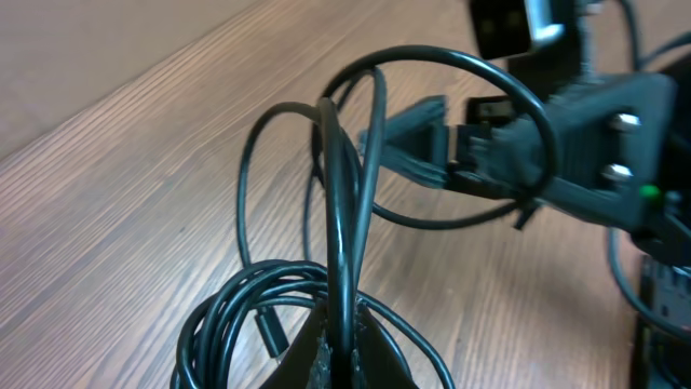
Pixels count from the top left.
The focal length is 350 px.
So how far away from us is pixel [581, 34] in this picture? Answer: Approx. 186 mm.
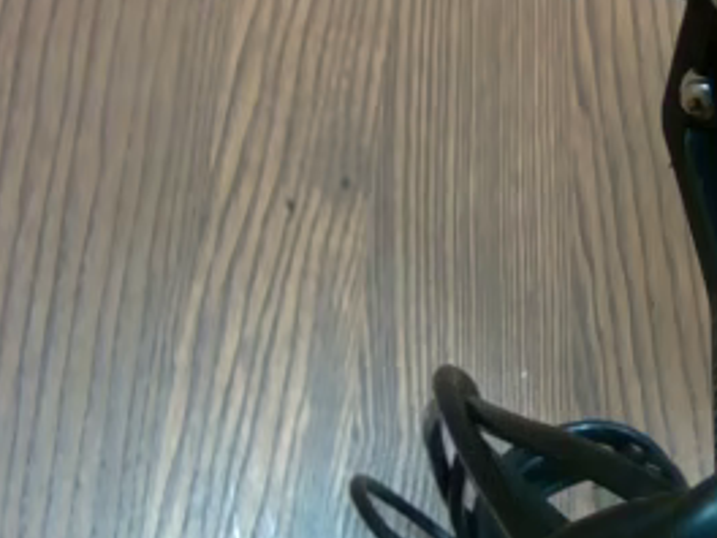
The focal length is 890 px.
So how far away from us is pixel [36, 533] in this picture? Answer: Approx. 349 mm.
